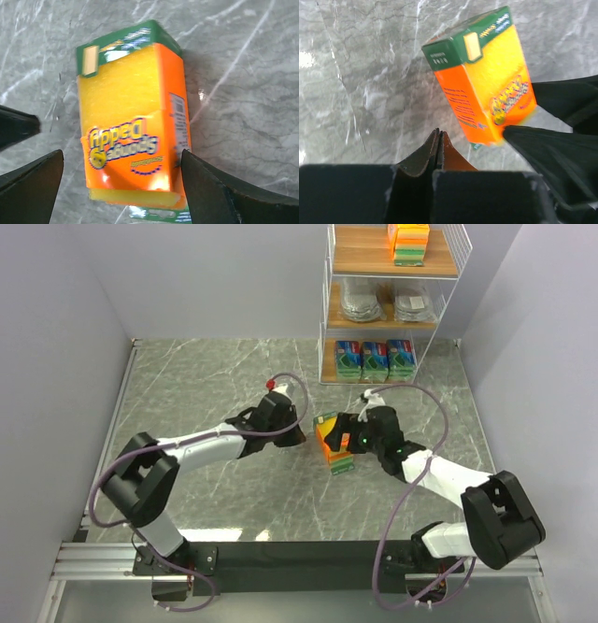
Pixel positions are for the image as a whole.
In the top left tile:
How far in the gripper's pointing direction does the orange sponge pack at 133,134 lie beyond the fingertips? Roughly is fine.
1 cm
